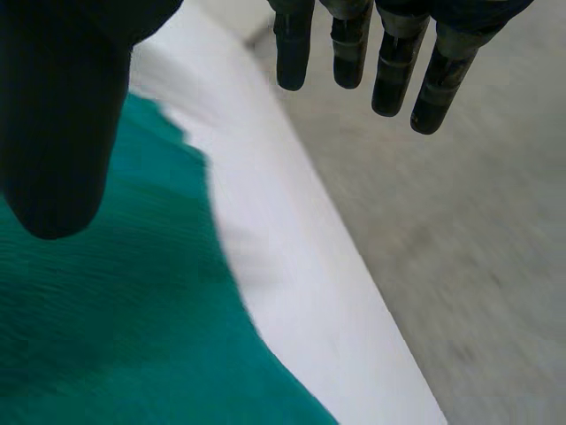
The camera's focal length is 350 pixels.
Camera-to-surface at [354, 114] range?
The surface at [354, 114] sits about 671 millimeters away.
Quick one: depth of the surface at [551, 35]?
Its depth is about 515 millimeters.
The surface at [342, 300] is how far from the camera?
The camera is 471 millimeters from the surface at [342, 300].
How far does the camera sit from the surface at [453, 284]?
It's roughly 538 millimeters from the lens.
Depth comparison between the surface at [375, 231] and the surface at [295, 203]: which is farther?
The surface at [375, 231] sits farther back.
